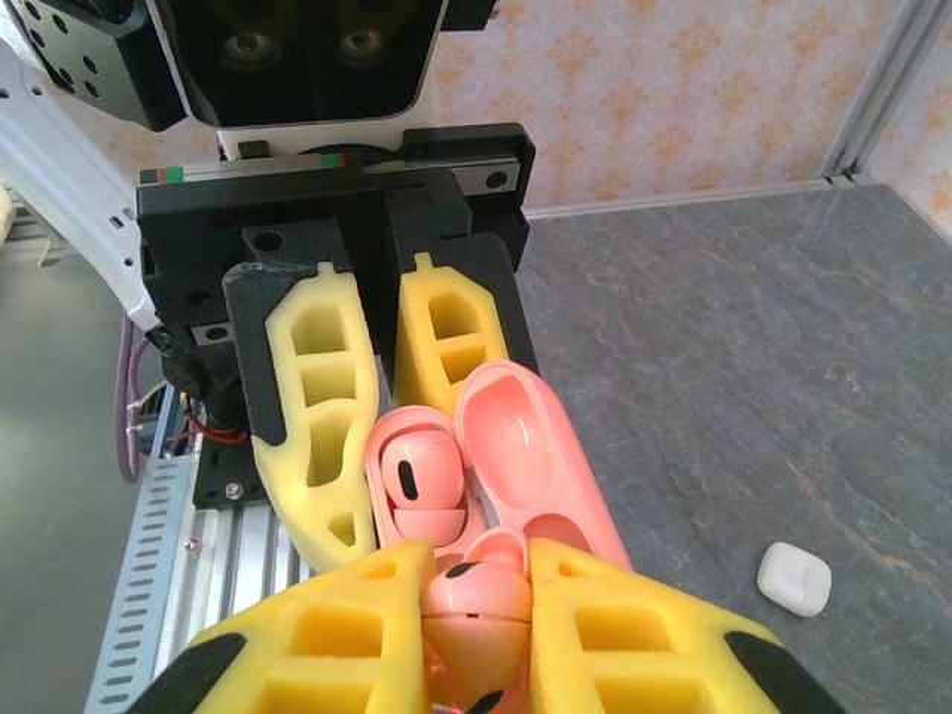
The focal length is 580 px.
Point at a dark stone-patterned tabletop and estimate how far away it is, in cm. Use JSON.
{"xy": [744, 357], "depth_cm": 56.2}
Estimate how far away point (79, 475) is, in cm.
50.0
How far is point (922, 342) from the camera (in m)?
0.571
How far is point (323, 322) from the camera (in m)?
0.121
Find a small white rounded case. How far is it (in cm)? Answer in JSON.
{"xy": [793, 577], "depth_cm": 40.7}
